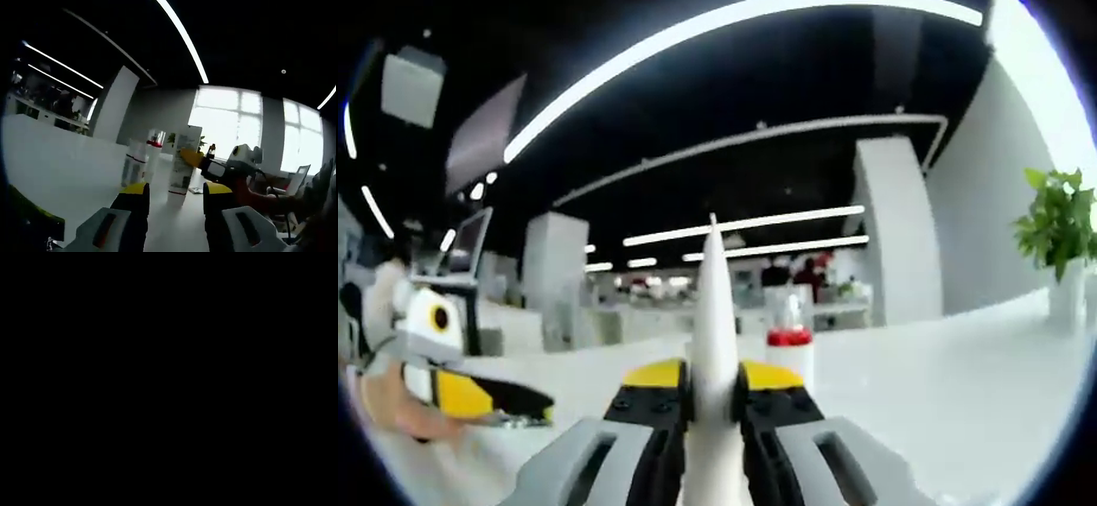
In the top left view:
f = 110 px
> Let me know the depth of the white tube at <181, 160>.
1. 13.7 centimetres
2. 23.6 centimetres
2
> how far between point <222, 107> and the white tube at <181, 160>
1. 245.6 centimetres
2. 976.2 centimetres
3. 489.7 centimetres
1
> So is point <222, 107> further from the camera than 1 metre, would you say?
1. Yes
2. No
1
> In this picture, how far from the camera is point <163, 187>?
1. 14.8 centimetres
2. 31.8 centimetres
2
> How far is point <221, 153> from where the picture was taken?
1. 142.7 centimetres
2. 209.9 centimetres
2
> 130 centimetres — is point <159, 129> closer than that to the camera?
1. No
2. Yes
1
